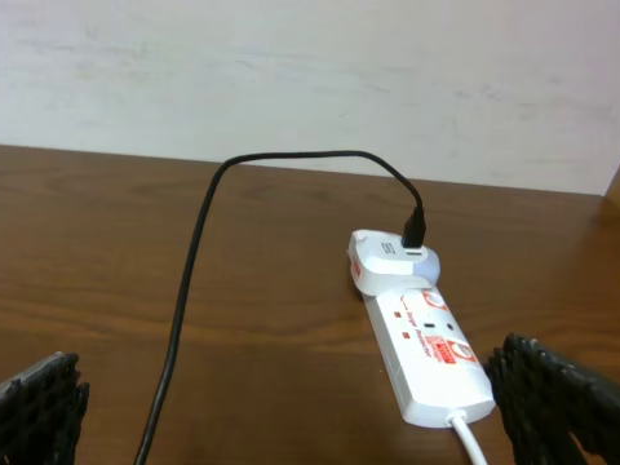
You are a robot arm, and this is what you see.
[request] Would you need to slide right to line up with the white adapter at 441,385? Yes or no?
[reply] yes
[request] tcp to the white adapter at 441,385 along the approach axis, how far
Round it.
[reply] 0.13 meters
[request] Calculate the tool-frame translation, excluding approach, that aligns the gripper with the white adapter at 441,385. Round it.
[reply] 0.11 meters to the right, 0.13 meters down
